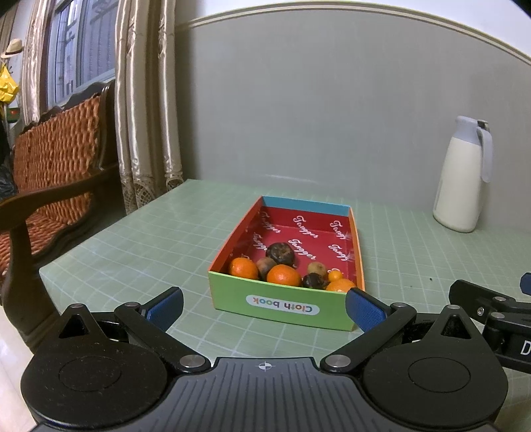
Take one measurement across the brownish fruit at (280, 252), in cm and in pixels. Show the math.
Actual size ≈ 4.1 cm
Edge pixels: (266, 250), (294, 255)
Size in pixels = √((294 − 266)² + (255 − 250)²) = 28 px
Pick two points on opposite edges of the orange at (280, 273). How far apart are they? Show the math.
Actual size ≈ 3.9 cm
Edge pixels: (268, 272), (300, 277)
Size in pixels = √((300 − 268)² + (277 − 272)²) = 32 px
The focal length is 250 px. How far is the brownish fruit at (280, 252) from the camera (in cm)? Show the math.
Distance from the camera = focal length × actual size ÷ size in pixels = 250 × 4.1 ÷ 28 = 36.6 cm
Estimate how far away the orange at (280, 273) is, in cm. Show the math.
Distance from the camera = focal length × actual size ÷ size in pixels = 250 × 3.9 ÷ 32 = 30.5 cm
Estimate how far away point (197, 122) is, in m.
0.73
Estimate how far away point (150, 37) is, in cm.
53.7
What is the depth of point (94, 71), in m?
0.99
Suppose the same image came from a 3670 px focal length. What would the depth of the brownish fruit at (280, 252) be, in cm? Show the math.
Distance from the camera = focal length × actual size ÷ size in pixels = 3670 × 4.1 ÷ 28 = 537.4 cm
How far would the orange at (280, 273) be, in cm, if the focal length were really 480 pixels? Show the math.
Distance from the camera = focal length × actual size ÷ size in pixels = 480 × 3.9 ÷ 32 = 58.5 cm
